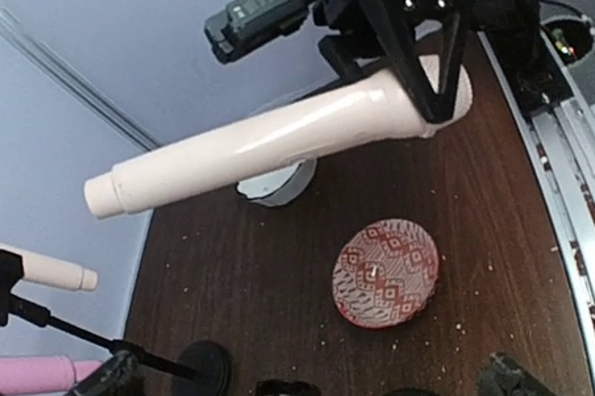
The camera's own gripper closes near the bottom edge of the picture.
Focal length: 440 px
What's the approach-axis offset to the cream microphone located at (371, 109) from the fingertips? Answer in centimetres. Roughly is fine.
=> 16cm or so.
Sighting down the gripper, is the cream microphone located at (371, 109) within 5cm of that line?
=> yes
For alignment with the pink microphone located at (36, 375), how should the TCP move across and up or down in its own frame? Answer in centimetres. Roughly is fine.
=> The gripper should go 21cm left and 18cm down.
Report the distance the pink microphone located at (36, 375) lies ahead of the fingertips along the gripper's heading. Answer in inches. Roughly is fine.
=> That'd be 4in.
